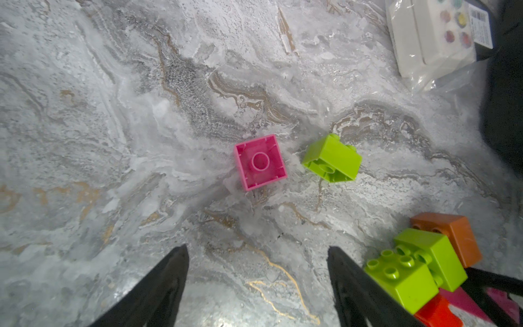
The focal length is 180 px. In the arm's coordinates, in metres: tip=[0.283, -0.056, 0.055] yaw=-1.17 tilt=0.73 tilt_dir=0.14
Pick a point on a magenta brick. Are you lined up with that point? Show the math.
Magenta brick: at (260, 164)
Spot straight below the gripper: (244, 239)
Offset right in the image ≈ 0.009 m
Offset up in the image ≈ 0.053 m
Image right, in the arm's axes = (cos(yaw), sin(yaw)) = (cos(-1.17), sin(-1.17)) = (0.390, -0.921)
Image up, in the arm's axes = (-sin(yaw), cos(yaw)) = (0.921, 0.390)
Move = offset right · image right + offset up · image up = 0.009 · (0.390, -0.921) + 0.053 · (0.921, 0.390) = (0.052, 0.012) m
New position = tip + move = (0.283, -0.056) + (0.052, 0.012) = (0.335, -0.044) m
Length of the move = √(0.052² + 0.012²) = 0.053 m
Lined up (within 0.02 m)? 0.053 ≥ 0.02, so no
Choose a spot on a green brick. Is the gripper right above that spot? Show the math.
Green brick: at (429, 247)
Spot straight below the gripper: (244, 239)
Offset right in the image ≈ 0.136 m
Offset up in the image ≈ -0.005 m
Image right, in the arm's axes = (cos(yaw), sin(yaw)) = (cos(-1.17), sin(-1.17)) = (0.390, -0.921)
Image up, in the arm's axes = (-sin(yaw), cos(yaw)) = (0.921, 0.390)
Move = offset right · image right + offset up · image up = 0.136 · (0.390, -0.921) + (-0.005) · (0.921, 0.390) = (0.048, -0.127) m
New position = tip + move = (0.283, -0.056) + (0.048, -0.127) = (0.331, -0.183) m
Length of the move = √(0.048² + (-0.127)²) = 0.136 m
Lined up (within 0.02 m)? 0.136 ≥ 0.02, so no
